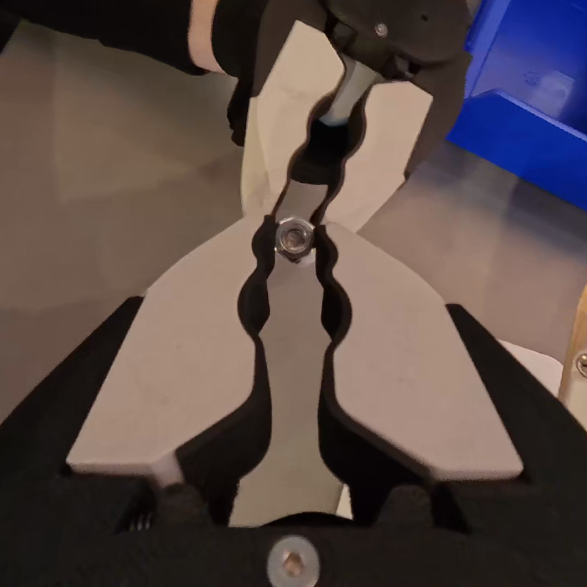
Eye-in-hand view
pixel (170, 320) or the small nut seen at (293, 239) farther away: small nut seen at (293, 239)
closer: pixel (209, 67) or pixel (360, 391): pixel (360, 391)
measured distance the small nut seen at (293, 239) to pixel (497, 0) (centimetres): 33.3
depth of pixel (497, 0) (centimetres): 33.7
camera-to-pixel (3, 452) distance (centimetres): 6.8
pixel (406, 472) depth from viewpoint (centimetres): 6.8
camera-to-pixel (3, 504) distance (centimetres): 6.2
